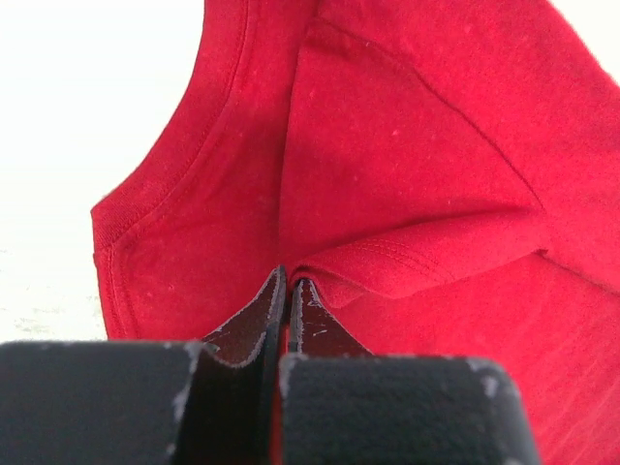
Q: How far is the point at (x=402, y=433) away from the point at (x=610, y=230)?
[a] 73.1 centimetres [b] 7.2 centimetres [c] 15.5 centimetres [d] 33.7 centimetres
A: d
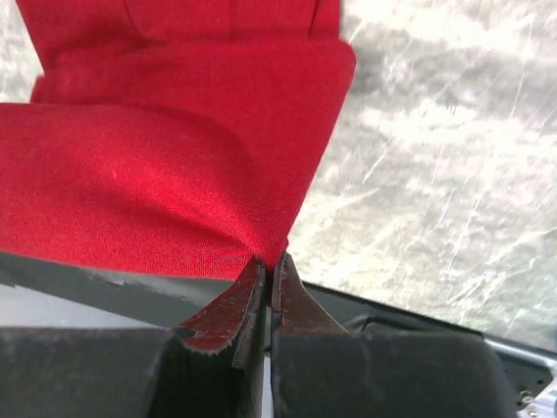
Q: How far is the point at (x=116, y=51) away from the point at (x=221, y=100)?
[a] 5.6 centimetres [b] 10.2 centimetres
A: b
